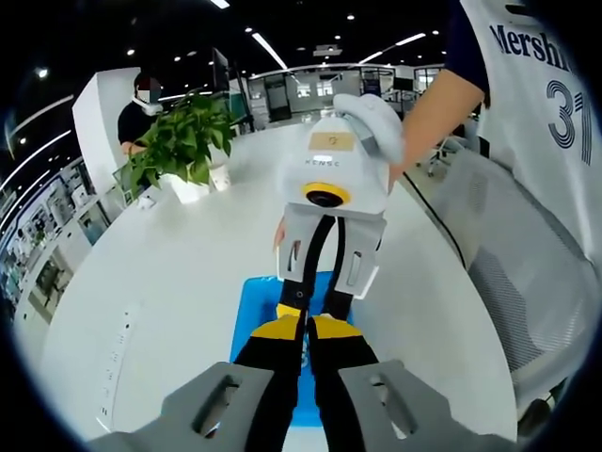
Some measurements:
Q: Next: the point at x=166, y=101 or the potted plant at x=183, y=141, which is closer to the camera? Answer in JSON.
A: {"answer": "potted plant at x=183, y=141"}
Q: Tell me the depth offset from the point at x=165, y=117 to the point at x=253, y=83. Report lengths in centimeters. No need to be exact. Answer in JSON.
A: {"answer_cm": 416}
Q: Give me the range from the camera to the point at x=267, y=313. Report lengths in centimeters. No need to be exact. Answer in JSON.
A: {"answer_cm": 24}
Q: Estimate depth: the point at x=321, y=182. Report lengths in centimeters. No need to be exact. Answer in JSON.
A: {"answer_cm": 10}
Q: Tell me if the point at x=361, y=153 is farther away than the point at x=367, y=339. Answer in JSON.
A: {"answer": false}
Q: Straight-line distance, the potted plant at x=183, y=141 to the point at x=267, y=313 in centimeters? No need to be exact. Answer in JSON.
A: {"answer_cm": 43}
